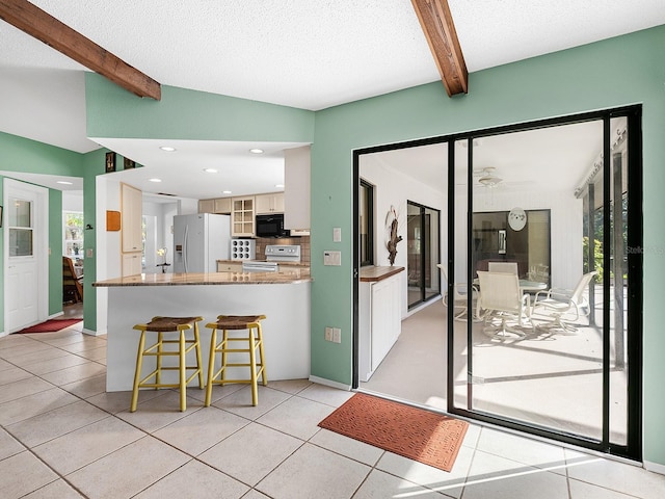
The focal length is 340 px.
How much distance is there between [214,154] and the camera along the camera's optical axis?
330 cm

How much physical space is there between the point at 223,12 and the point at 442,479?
2.73 metres

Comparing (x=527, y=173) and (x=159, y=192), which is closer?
(x=527, y=173)

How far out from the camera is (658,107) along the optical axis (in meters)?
1.83

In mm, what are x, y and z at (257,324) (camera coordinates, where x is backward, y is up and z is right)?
(-2711, -601, -601)

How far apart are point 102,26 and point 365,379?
3131 mm

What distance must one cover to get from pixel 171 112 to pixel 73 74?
72 centimetres

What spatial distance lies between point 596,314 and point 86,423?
135 inches

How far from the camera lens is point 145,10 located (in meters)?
1.79

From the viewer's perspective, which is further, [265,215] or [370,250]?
[265,215]

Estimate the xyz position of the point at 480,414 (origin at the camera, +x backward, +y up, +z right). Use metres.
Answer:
(-2.43, -1.17, 1.06)

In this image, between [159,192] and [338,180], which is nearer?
[338,180]

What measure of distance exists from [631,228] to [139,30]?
3.04 meters

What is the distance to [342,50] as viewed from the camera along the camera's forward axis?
6.92ft

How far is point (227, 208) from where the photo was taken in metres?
6.49

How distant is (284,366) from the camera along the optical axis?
3115 millimetres

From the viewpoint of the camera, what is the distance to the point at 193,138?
111 inches

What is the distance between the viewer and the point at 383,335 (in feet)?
11.6

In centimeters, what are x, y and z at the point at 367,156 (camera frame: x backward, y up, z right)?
(-349, 96, 36)

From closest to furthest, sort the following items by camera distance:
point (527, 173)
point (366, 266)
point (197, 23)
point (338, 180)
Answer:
point (197, 23) < point (527, 173) < point (338, 180) < point (366, 266)

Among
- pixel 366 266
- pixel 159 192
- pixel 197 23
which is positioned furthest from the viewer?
pixel 159 192

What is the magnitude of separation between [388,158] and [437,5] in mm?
2659

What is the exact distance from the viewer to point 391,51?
82.9 inches
